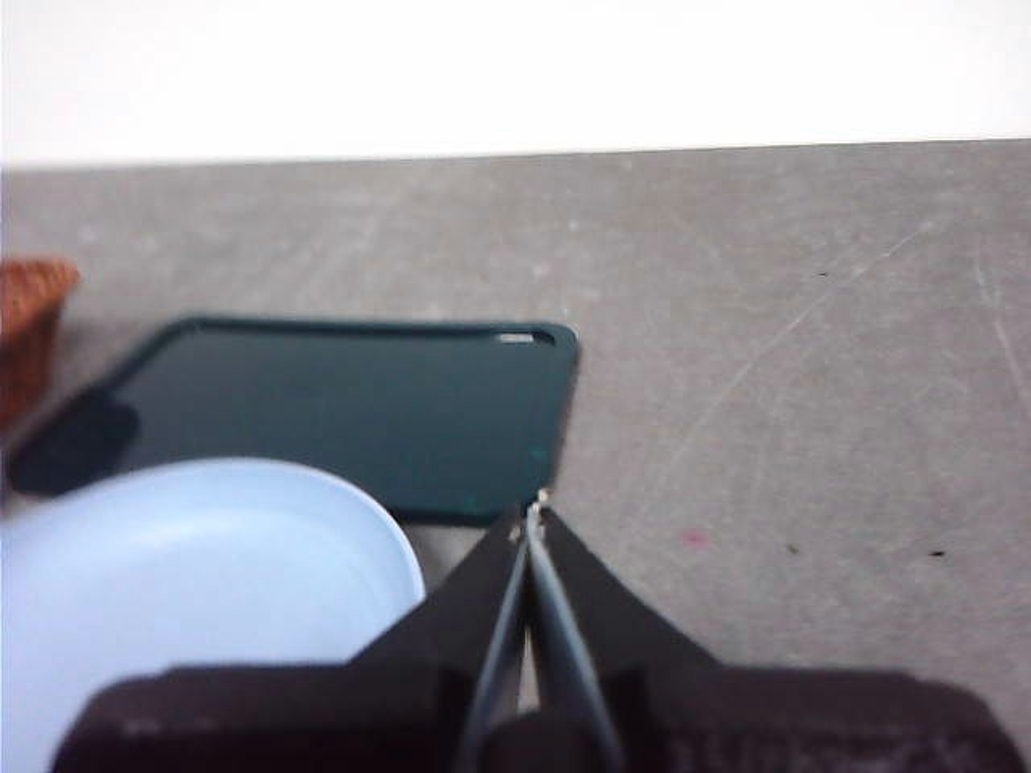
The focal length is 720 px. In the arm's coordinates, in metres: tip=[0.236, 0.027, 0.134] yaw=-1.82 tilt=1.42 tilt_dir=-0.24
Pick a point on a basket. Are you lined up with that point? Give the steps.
Basket: pixel (33, 308)
Where the gripper would land if it went straight down: below the picture
Error right in the picture ≈ -0.261 m
Error up in the picture ≈ 0.255 m
Picture right, in the arm's axes = (cos(yaw), sin(yaw)) = (cos(-1.82), sin(-1.82)) = (-0.247, -0.969)
Picture up, in the arm's axes = (-sin(yaw), cos(yaw)) = (0.969, -0.247)
Move = error right × picture right + error up × picture up = -0.261 × (-0.247, -0.969) + 0.255 × (0.969, -0.247) = (0.312, 0.190) m
Target = tip + move = (0.236, 0.027) + (0.312, 0.190) = (0.548, 0.217) m
Distance to move = √(0.312² + 0.190²) = 0.365 m
Lined up (within 0.02 m)? 0.365 ≥ 0.02, so no
